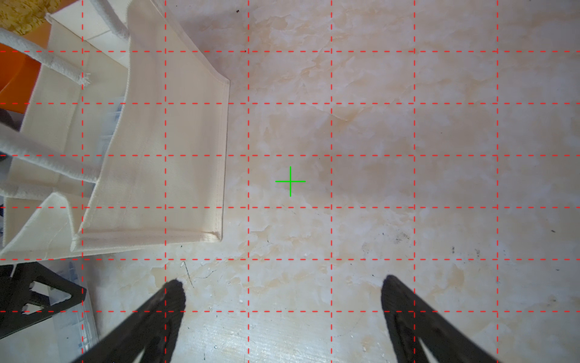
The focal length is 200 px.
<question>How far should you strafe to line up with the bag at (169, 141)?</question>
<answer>0.120m left</answer>
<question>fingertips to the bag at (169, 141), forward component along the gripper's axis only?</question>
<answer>0.141m</answer>
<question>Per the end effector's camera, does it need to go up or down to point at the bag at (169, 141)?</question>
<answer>up</answer>
